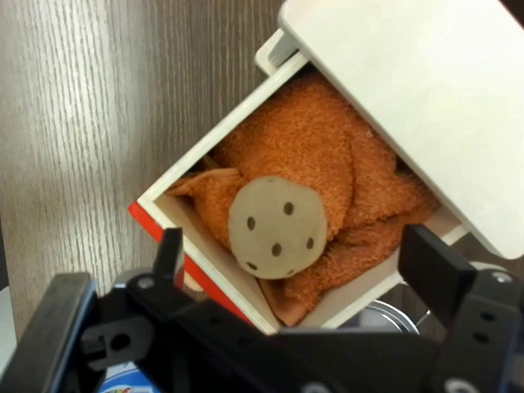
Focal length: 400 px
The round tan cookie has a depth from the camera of 200 mm.
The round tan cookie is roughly 51 mm across.
